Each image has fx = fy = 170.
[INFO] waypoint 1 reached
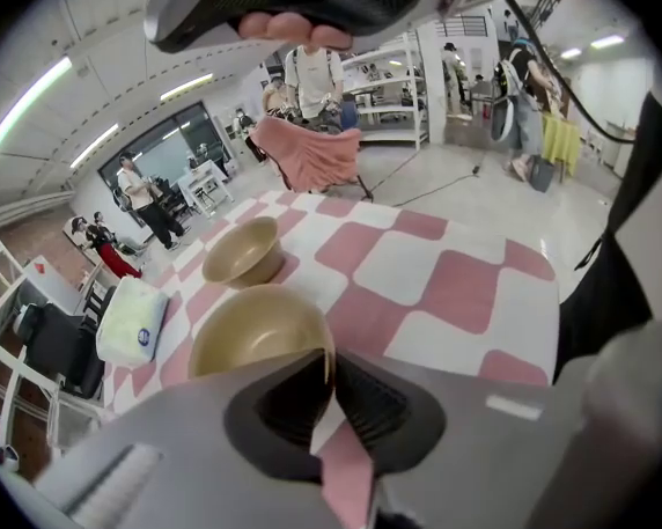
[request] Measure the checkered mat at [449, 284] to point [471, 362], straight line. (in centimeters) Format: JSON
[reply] {"result_cm": 7.2}
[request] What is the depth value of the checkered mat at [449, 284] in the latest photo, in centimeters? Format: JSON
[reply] {"result_cm": 14.6}
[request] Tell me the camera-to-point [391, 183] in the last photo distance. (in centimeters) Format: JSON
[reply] {"result_cm": 158.9}
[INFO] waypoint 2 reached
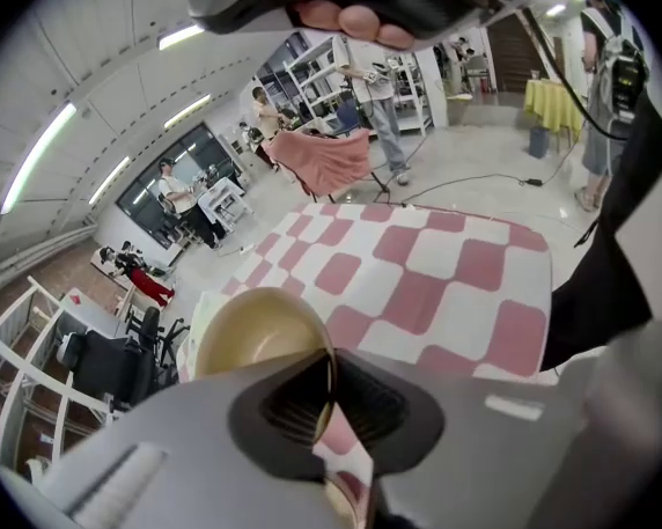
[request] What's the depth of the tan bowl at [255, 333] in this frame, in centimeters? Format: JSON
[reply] {"result_cm": 13.6}
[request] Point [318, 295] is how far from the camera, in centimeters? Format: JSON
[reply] {"result_cm": 29.3}
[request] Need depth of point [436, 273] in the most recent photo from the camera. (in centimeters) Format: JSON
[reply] {"result_cm": 22.3}
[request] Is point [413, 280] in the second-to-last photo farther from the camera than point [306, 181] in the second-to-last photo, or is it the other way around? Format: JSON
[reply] {"result": "point [306, 181] in the second-to-last photo"}
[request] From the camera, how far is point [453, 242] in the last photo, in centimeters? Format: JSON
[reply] {"result_cm": 23.6}
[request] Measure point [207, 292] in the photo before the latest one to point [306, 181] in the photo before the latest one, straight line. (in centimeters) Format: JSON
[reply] {"result_cm": 114.2}
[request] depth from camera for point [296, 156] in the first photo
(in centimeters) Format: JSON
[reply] {"result_cm": 105.3}
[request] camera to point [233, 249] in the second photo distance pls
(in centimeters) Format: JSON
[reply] {"result_cm": 232.2}
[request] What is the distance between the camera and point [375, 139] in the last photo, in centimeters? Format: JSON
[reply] {"result_cm": 250.0}
